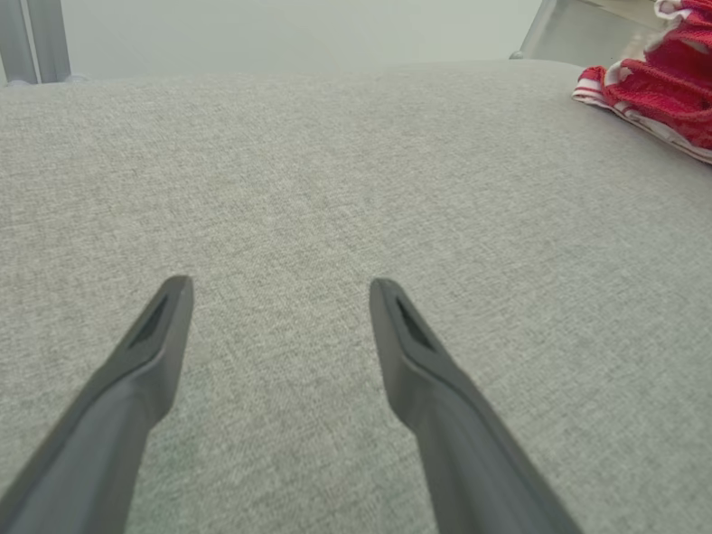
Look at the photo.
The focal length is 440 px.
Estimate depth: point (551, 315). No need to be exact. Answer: Maybe 7 in.
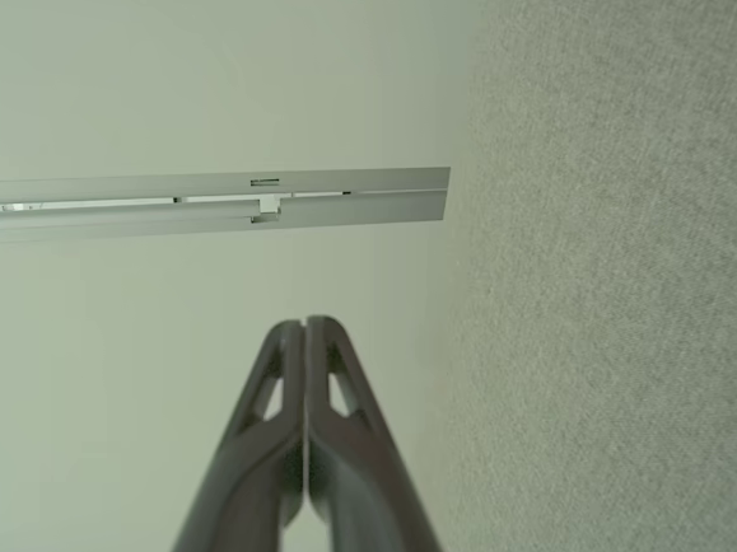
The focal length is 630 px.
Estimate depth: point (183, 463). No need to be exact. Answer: Maybe 39 in.
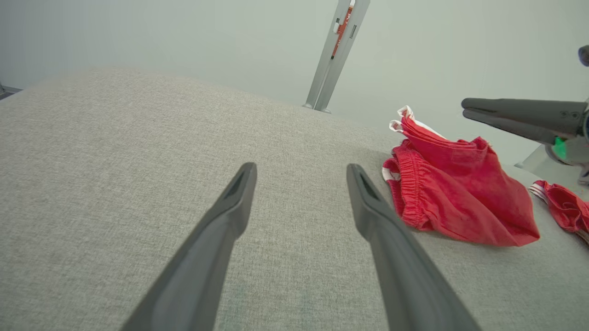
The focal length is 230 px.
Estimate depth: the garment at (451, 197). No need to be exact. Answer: Maybe 9 in.
